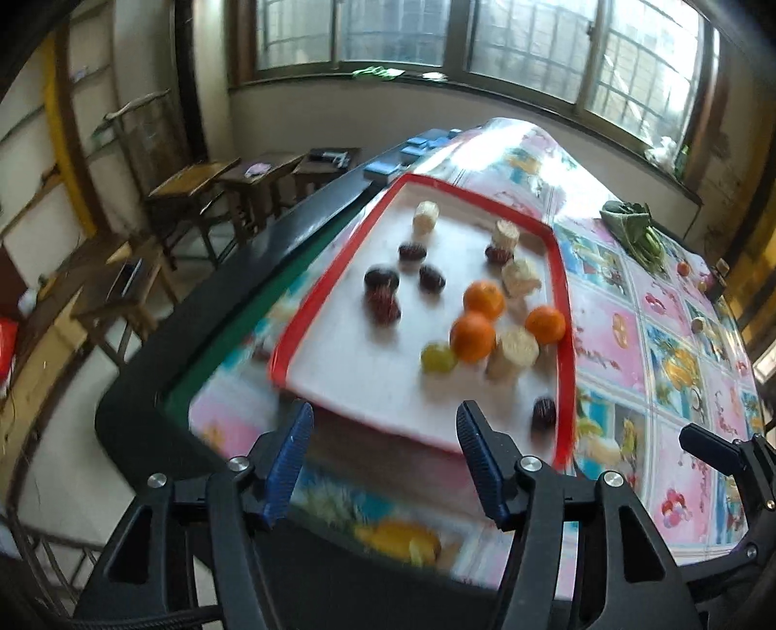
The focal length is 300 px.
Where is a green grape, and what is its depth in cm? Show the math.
Position in the image: (437, 357)
Opposite edges: (420, 357), (457, 357)
Size in pixels = 457 − 420 = 37 px
Actual size ≈ 2.5 cm
Depth = focal length × actual size / size in pixels = 300 × 2.5 / 37 = 20.3 cm
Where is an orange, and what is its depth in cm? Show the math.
Position in the image: (473, 335)
Opposite edges: (453, 351), (491, 323)
Size in pixels = √((491 − 453)² + (351 − 323)²) = 47 px
Actual size ≈ 3.3 cm
Depth = focal length × actual size / size in pixels = 300 × 3.3 / 47 = 21.1 cm
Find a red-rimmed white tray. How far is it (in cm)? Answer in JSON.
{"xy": [357, 368], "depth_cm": 20.9}
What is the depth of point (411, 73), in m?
1.040
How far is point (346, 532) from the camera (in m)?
0.146
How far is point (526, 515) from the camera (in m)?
0.055
